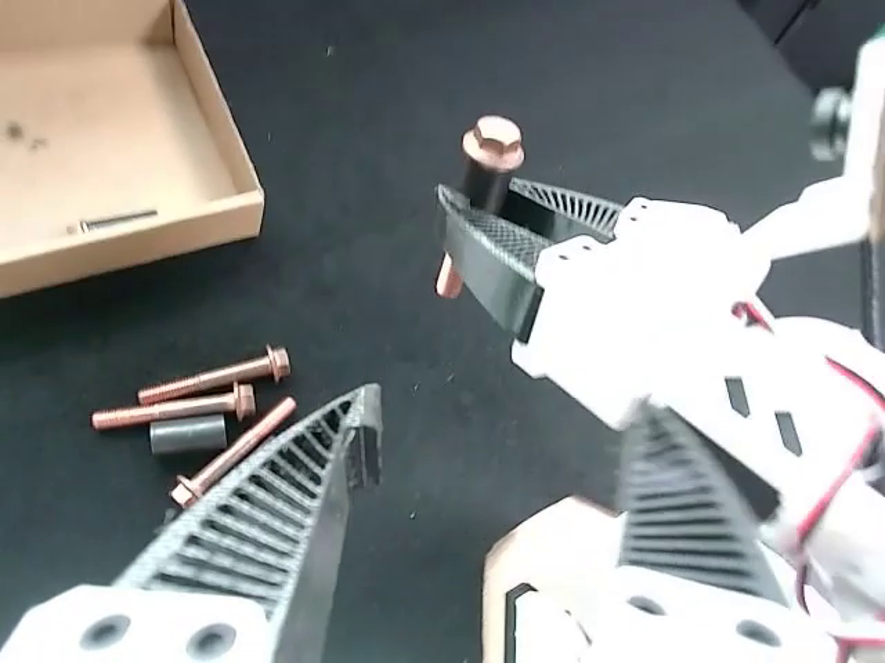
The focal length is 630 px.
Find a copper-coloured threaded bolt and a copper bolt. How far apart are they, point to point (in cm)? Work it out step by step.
Copper-coloured threaded bolt: pixel (238, 401), depth ≈ 35.0 cm
Copper bolt: pixel (185, 489), depth ≈ 32.6 cm
Gap in the image plane ≈ 4.7 cm
Depth gap = 35.0 - 32.6 = 2.4 cm
Distance = √(gap in the image plane² + depth gap²) = √(4.7² + 2.4²) = 5.3 cm
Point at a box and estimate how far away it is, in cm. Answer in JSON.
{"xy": [127, 171], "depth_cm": 38.6}
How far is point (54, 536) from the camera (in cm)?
30.4
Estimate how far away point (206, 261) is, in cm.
38.4
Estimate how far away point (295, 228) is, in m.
0.410
